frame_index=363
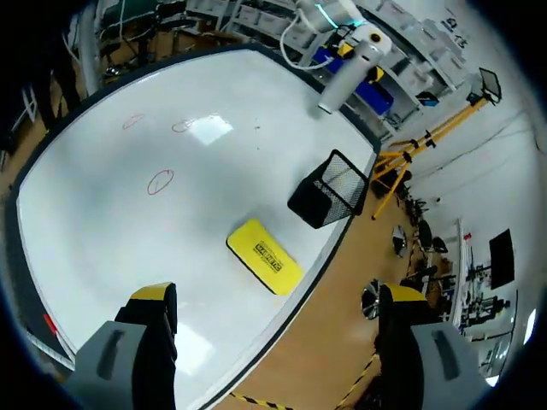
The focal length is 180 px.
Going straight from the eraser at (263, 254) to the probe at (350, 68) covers 0.356 m.
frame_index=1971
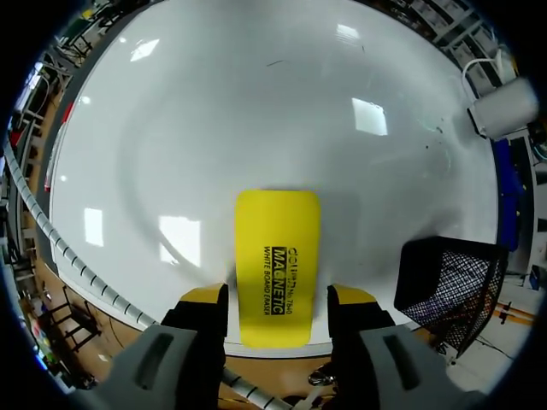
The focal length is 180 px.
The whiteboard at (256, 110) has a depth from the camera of 0.128 m.
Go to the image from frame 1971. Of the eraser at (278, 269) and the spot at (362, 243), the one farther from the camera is the spot at (362, 243).
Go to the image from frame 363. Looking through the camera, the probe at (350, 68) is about 0.239 m away.
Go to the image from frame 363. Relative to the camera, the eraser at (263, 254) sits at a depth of 0.228 m.
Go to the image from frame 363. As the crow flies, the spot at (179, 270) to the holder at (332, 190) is 0.221 m.
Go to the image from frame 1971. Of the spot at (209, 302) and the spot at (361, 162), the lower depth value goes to the spot at (209, 302).
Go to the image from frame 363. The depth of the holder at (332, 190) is 0.215 m.
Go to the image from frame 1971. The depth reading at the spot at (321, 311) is 0.130 m.
